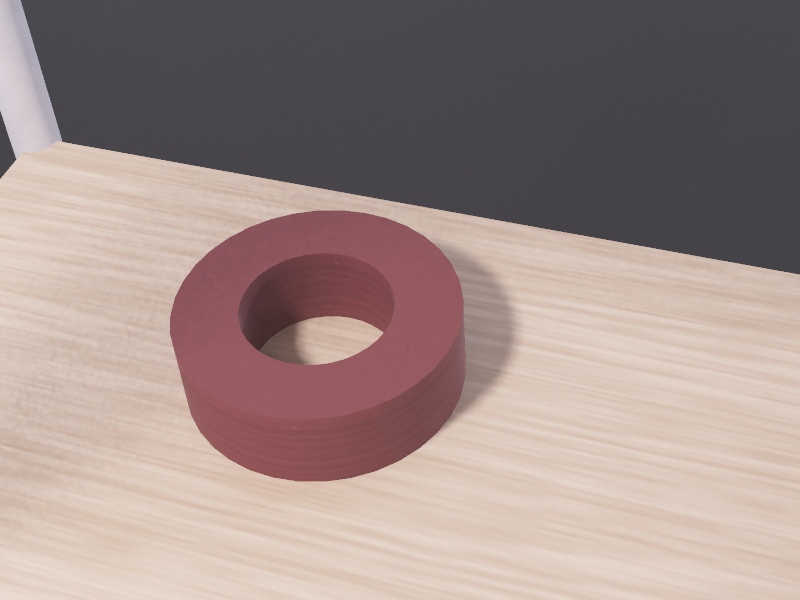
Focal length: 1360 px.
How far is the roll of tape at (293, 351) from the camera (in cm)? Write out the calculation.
Actual size ≈ 5.7 cm
Edges: (182, 378), (463, 312)
Apparent size = √((463 − 182)² + (378 − 312)²) = 289 px
Depth = focal length × actual size / apparent size = 1360 × 5.7 / 289 = 26.8 cm
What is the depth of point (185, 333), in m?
0.273
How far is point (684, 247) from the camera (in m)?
0.769
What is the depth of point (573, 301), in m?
0.300
